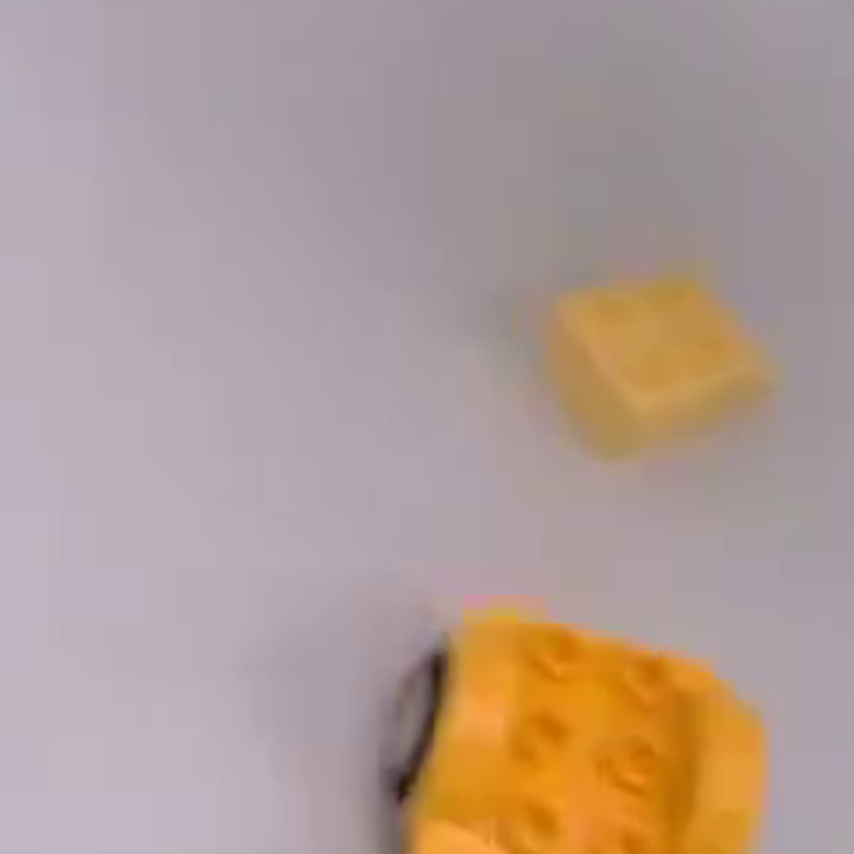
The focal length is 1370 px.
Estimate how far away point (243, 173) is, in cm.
31.1
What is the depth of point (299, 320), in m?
0.291
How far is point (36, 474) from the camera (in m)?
0.255
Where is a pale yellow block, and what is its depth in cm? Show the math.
Pixel: (656, 365)
Edges: (558, 387), (737, 325)
Apparent span = √((737 − 558)² + (387 − 325)²) = 189 px
Actual span ≈ 4.2 cm
Distance from the camera = focal length × actual span / apparent span = 1370 × 4.2 / 189 = 30.4 cm
